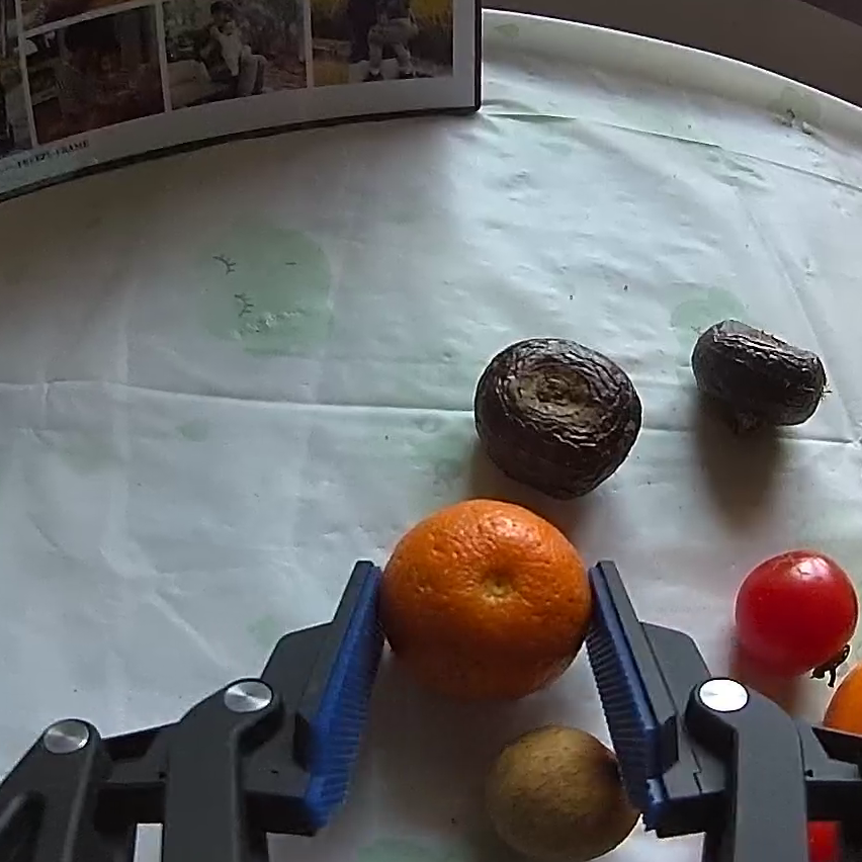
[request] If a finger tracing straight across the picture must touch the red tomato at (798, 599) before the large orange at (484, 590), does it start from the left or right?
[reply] right
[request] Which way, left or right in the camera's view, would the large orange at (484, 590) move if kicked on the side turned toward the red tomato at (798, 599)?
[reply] left
